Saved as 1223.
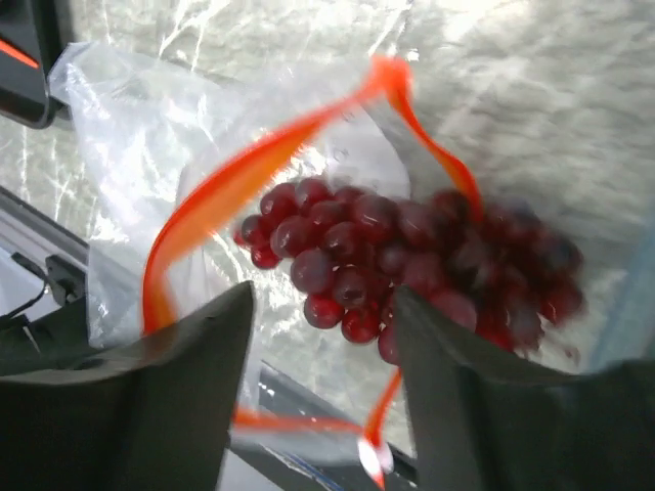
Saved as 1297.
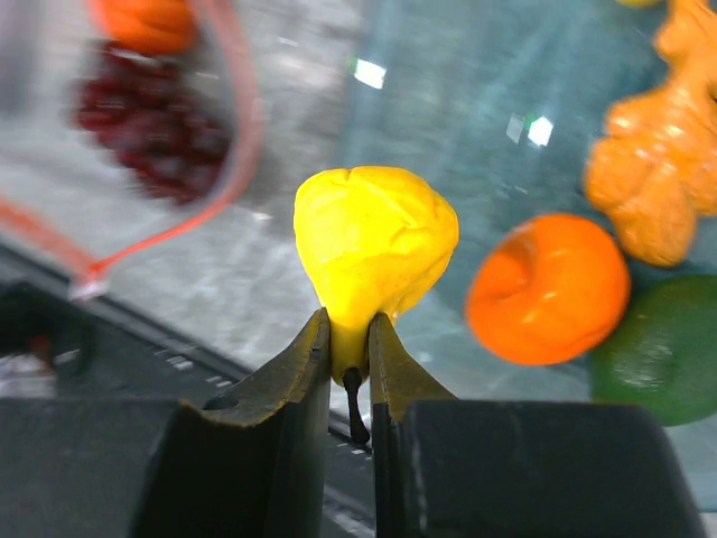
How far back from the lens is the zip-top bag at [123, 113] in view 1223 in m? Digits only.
0.311

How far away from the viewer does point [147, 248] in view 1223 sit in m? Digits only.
0.361

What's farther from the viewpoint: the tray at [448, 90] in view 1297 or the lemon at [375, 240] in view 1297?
tray

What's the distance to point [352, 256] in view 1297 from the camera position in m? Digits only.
0.143

